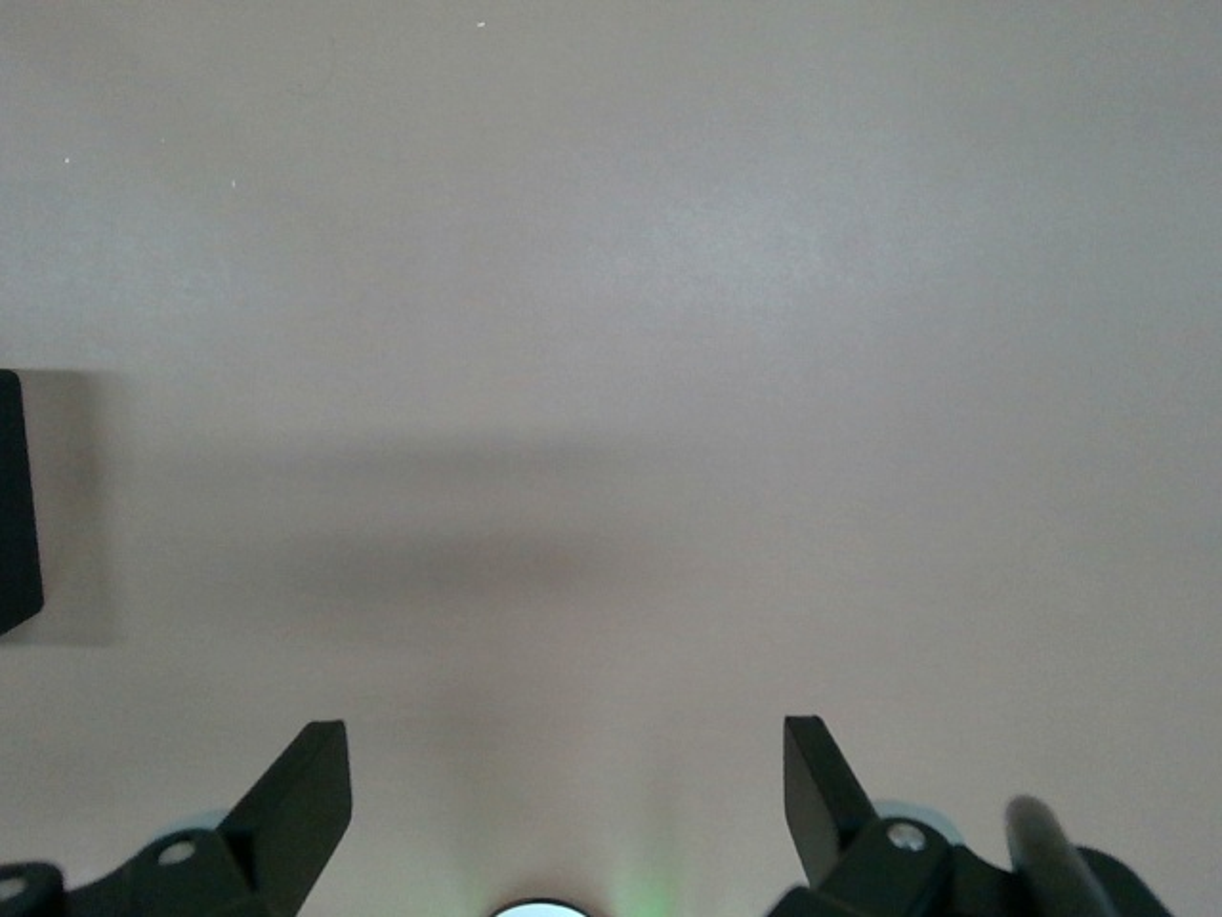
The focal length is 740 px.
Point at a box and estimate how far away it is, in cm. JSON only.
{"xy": [14, 505], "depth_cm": 63.7}
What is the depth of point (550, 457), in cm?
64.1
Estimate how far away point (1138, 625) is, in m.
0.649
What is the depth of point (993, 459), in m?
0.629
